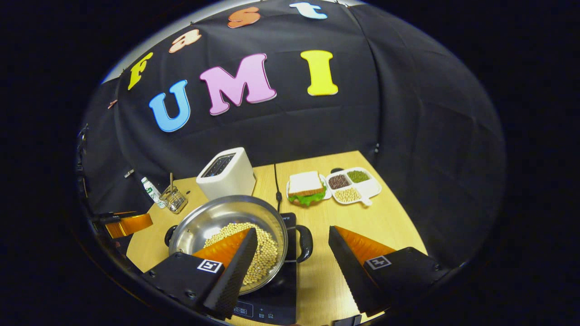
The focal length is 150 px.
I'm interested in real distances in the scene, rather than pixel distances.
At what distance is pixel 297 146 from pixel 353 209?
52.9 centimetres

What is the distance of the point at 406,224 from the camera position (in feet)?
0.84

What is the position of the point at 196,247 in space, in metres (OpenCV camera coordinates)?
(-0.224, 0.218, 0.239)

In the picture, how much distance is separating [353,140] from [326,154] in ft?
0.63

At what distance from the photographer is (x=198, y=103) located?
1.959 feet

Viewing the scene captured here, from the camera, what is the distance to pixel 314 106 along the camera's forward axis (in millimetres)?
671

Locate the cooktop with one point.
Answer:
(276,308)

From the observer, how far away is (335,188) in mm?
433

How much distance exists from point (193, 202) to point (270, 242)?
0.49 m

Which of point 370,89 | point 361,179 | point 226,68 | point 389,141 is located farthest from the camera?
point 389,141

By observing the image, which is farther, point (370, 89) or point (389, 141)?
point (389, 141)

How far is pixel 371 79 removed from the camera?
0.58 m

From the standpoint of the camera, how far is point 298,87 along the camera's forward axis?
2.001 ft

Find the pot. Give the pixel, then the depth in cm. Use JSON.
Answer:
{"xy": [226, 222], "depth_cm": 31.8}

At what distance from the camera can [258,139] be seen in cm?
75.3

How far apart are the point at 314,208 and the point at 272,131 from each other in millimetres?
506

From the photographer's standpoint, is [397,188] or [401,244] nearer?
[401,244]

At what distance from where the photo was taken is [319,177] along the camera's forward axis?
45.1cm

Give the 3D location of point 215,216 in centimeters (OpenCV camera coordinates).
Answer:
(-19.3, 14.3, 31.8)
